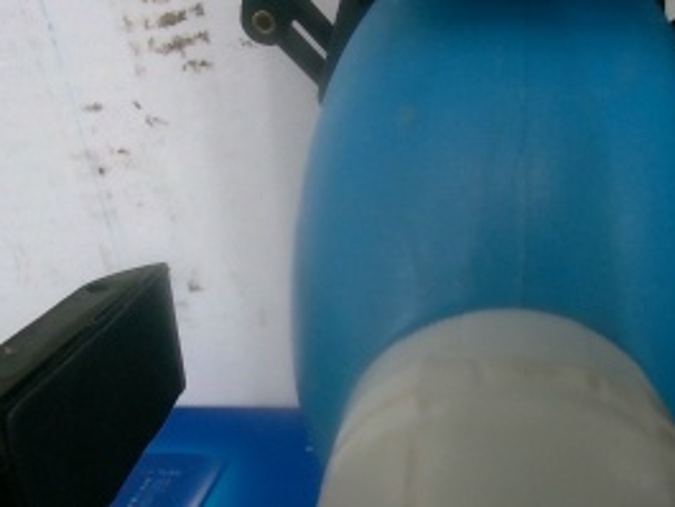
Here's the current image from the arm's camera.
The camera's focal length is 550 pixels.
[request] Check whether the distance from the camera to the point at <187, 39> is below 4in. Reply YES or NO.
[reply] NO
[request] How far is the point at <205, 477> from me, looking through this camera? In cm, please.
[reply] 28.6cm
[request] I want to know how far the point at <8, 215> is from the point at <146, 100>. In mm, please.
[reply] 108mm
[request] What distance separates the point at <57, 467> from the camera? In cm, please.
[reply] 6.8cm
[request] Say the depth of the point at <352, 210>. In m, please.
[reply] 0.077m
